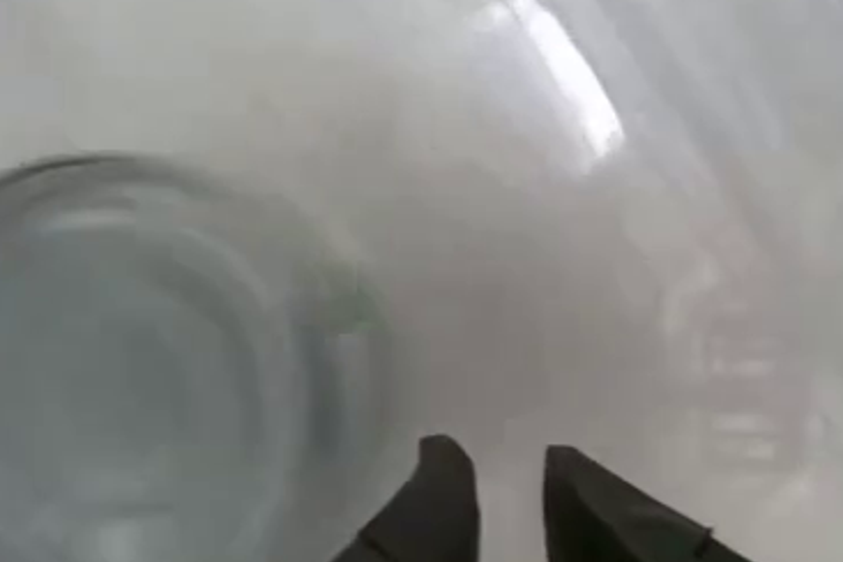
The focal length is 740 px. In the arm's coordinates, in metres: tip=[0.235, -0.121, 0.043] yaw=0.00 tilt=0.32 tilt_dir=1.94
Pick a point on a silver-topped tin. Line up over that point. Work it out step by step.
Silver-topped tin: at (120, 378)
Spot straight below the gripper: (520, 423)
Gap right in the image ~ -0.087 m
Gap up in the image ~ 0.008 m
Image right, in the arm's axes = (cos(yaw), sin(yaw)) = (cos(0.00), sin(0.00)) = (1.000, 0.000)
Image up, in the arm's axes = (-sin(yaw), cos(yaw)) = (0.000, 1.000)
Move = gap right * image right + gap up * image up = -0.087 * (1.000, 0.000) + 0.008 * (0.000, 1.000) = (-0.087, 0.008) m
New position = tip + move = (0.235, -0.121) + (-0.087, 0.008) = (0.148, -0.113) m
Length of the move = sqrt((-0.087)**2 + 0.008**2) = 0.087 m
Already lined up (within 0.02 m)? 0.087 >= 0.02, so no
